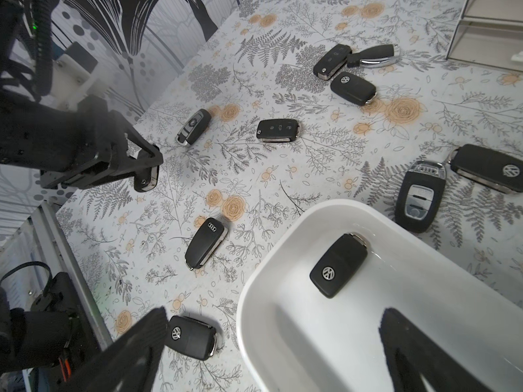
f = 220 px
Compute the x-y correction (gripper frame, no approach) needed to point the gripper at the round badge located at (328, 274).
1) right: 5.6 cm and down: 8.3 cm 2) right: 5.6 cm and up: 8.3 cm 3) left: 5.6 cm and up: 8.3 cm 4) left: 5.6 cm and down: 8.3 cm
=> 1
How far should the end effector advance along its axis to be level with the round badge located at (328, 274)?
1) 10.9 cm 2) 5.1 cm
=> 1
